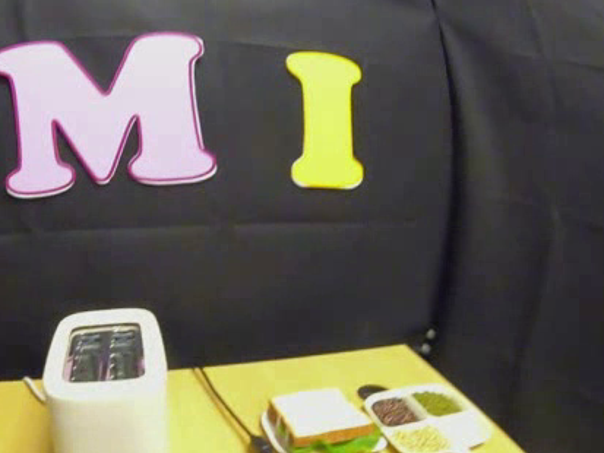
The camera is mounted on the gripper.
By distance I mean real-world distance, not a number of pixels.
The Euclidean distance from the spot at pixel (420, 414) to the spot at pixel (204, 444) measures 0.320 meters.
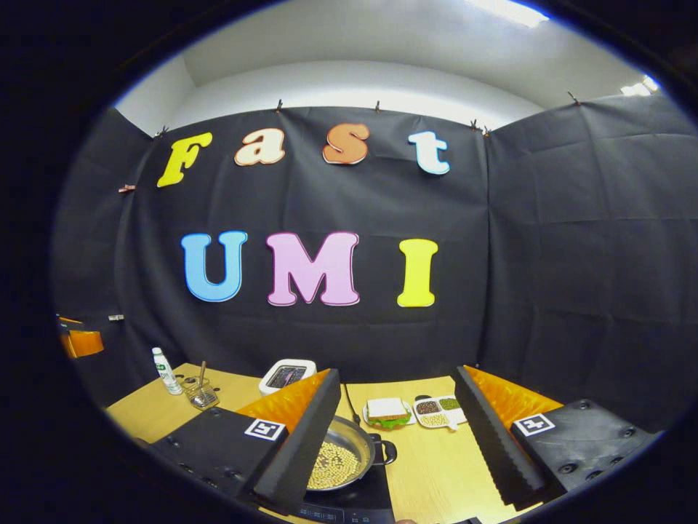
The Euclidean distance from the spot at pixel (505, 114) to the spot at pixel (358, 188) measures 1.334 meters.
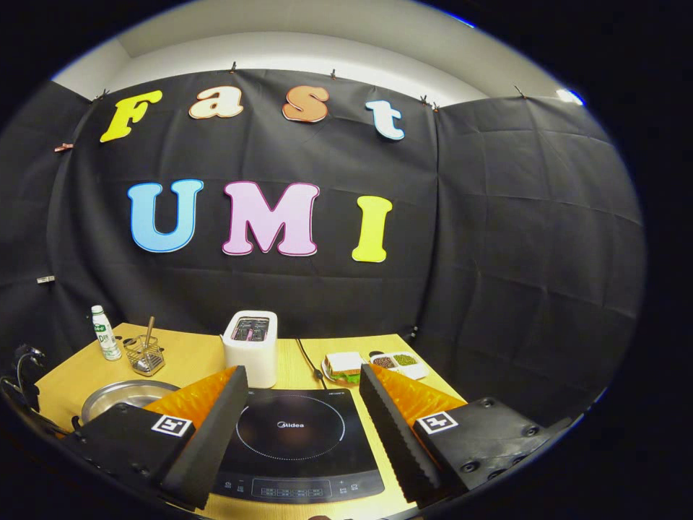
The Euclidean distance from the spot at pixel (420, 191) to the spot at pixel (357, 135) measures 0.428 meters.
